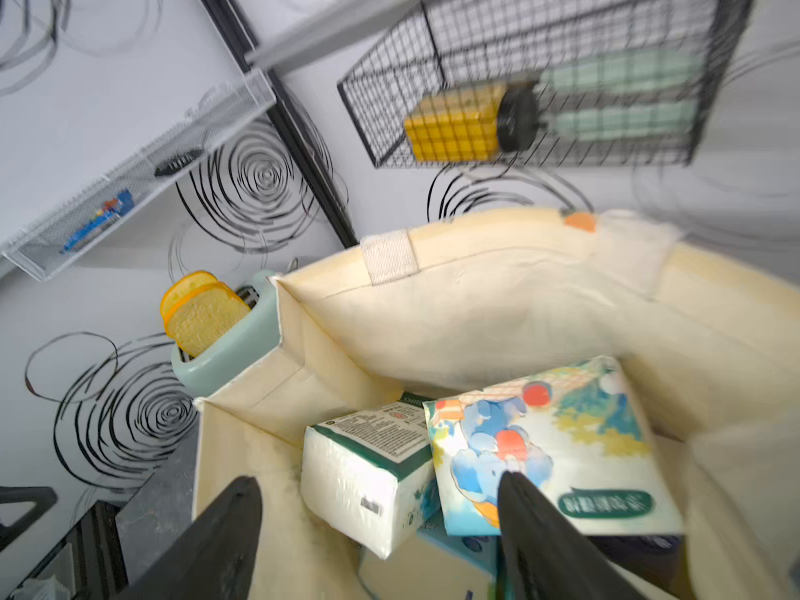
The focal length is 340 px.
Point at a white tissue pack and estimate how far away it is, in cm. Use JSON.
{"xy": [369, 488], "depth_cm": 22.1}
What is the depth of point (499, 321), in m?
0.28
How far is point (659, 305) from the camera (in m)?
0.18
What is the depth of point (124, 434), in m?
0.65
